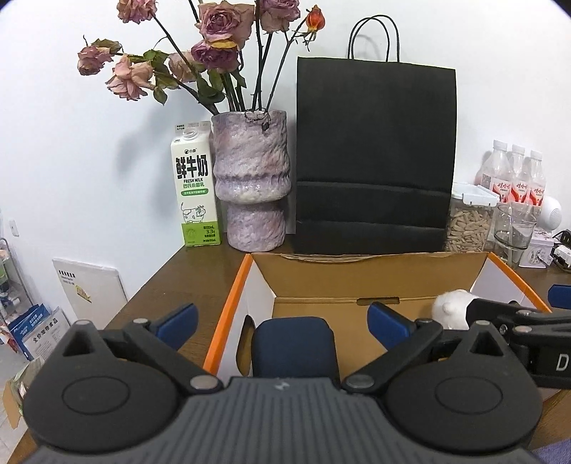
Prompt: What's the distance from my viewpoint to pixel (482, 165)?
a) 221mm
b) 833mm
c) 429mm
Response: c

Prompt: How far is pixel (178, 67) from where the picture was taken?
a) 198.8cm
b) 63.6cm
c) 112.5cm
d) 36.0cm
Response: d

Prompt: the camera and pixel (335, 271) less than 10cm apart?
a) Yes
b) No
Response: b

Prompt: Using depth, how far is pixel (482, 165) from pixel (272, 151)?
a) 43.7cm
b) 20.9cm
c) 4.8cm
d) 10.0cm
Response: a

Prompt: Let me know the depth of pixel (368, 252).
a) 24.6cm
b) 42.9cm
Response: b

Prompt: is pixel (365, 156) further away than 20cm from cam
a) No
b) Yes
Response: b

